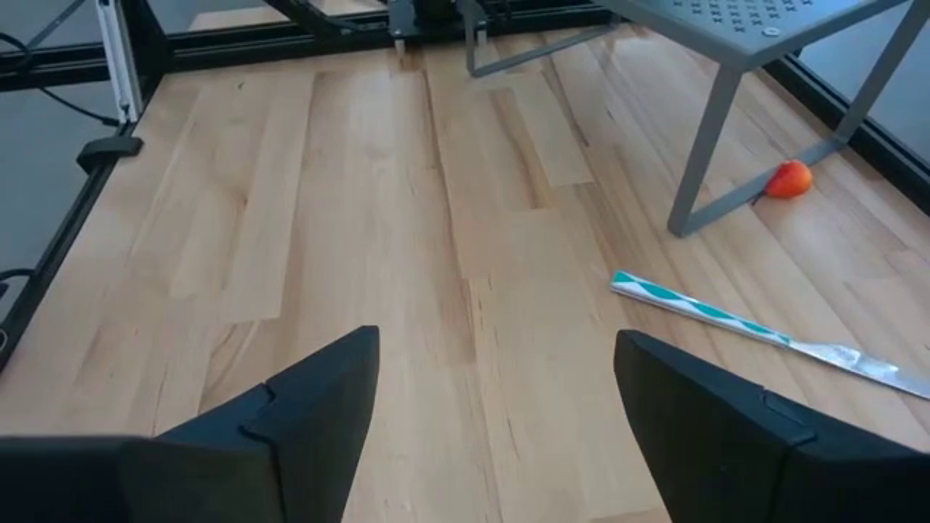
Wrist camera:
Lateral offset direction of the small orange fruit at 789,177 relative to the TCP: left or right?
right
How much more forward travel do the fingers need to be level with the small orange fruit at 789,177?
29.6 centimetres
